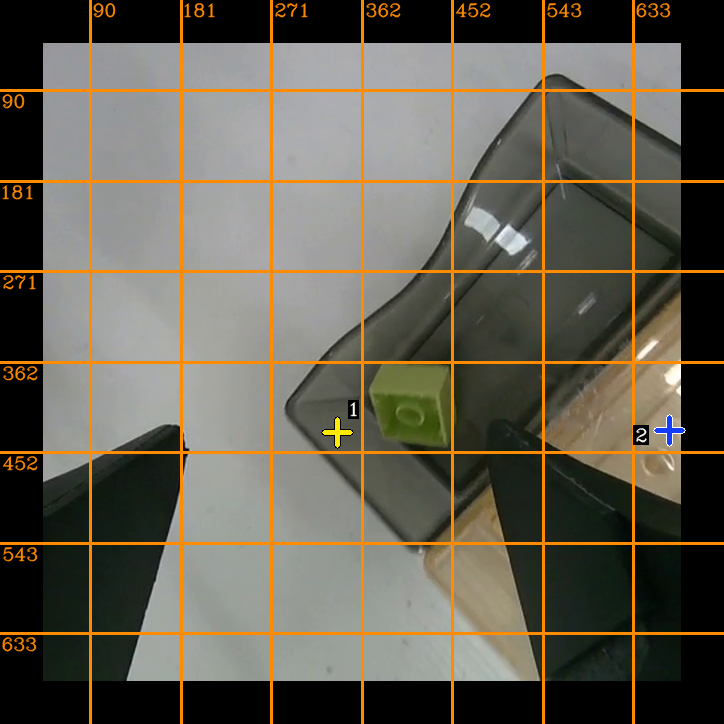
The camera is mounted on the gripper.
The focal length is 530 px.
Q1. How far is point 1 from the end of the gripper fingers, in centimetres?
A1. 7.7

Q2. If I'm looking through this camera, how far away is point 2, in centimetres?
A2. 21.2

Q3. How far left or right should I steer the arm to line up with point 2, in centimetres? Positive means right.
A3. 13.5

